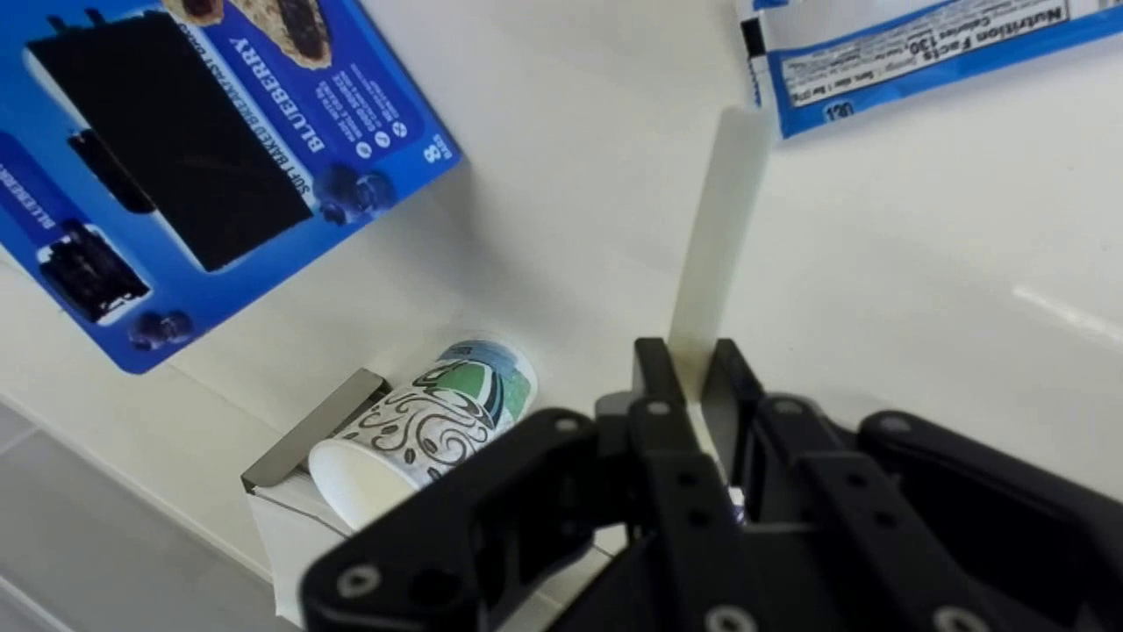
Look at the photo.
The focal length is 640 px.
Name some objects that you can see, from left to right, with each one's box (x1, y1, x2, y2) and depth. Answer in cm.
- blue snack bar wrapper: [0, 0, 461, 373], 22.4 cm
- white box: [242, 370, 624, 632], 39.4 cm
- white patterned paper cup: [309, 340, 537, 529], 34.8 cm
- blue snack bar wrapper: [739, 0, 1123, 137], 21.3 cm

